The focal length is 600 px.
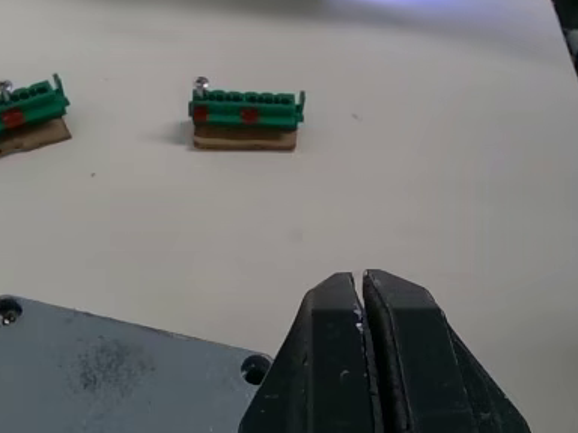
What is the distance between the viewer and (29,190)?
23.1cm

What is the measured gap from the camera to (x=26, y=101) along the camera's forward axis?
237 mm

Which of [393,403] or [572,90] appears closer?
[393,403]

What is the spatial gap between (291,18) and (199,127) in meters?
0.10

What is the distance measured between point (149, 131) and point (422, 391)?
8.40 inches

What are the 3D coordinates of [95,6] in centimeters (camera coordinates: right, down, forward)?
(-9.7, -10.5, 30.3)

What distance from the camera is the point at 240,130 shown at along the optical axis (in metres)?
0.26

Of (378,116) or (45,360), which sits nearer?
(45,360)

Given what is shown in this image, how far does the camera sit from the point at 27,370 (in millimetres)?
130

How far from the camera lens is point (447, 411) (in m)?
0.06

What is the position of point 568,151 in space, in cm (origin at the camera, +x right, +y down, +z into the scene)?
(13.7, -3.2, 28.8)

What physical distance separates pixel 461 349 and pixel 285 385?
2.2 centimetres

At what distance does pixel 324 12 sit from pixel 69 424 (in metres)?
0.26

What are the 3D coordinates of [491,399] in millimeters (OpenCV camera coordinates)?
(23, 21, 65)

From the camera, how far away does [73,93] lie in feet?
0.87

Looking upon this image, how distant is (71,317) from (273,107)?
0.458 feet

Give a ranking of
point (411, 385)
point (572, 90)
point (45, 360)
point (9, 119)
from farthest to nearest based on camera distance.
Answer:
point (572, 90)
point (9, 119)
point (45, 360)
point (411, 385)

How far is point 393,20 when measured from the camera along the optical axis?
0.33 m

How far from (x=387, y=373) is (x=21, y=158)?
212mm

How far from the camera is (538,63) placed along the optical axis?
33.0 centimetres

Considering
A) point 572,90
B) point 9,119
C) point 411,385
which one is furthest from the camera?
point 572,90

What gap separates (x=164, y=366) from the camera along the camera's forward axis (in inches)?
5.30

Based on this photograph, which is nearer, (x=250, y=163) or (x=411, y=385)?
(x=411, y=385)
